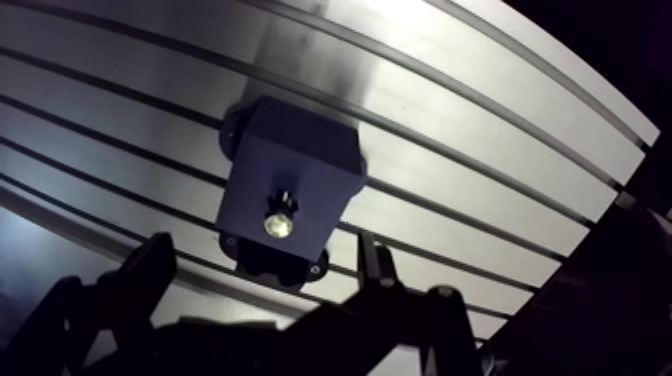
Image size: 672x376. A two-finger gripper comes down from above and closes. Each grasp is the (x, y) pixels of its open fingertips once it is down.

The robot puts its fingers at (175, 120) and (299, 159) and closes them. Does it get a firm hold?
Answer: No

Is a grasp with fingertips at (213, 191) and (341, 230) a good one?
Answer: Yes

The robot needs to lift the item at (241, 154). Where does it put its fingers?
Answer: [[218, 172], [349, 219]]

